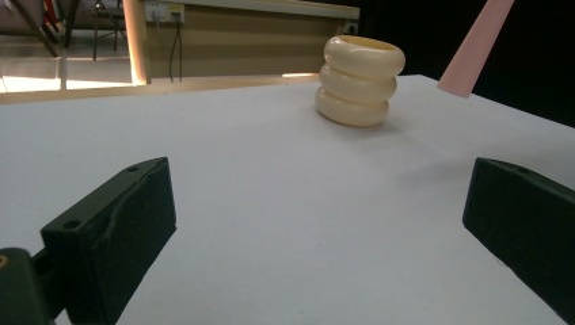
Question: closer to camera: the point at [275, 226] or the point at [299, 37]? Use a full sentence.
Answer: Comparing the point at [275, 226] and the point at [299, 37], the smaller distance from the camera belongs to the point at [275, 226].

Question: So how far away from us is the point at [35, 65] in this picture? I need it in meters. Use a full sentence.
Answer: The camera is separated from the point at [35, 65] by 2.38 meters.

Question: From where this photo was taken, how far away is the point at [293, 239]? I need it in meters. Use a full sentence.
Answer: The point at [293, 239] has a depth from the camera of 0.21 meters.

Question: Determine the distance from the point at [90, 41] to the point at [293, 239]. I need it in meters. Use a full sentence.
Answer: The 3D distance between the point at [90, 41] and the point at [293, 239] comes to 3.78 meters.

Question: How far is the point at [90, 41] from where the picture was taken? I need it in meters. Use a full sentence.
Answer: The camera is separated from the point at [90, 41] by 3.07 meters.

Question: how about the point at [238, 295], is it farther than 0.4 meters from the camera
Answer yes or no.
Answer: no

